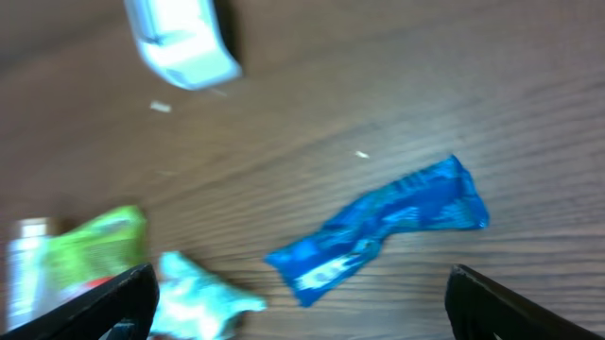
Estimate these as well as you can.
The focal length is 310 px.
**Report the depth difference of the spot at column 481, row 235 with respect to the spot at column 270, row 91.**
-100 mm

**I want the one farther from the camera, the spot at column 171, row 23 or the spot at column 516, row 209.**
the spot at column 171, row 23

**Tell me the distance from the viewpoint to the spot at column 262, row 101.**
352 mm

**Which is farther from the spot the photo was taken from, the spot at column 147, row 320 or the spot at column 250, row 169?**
the spot at column 250, row 169

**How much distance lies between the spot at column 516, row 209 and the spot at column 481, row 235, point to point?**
34 mm

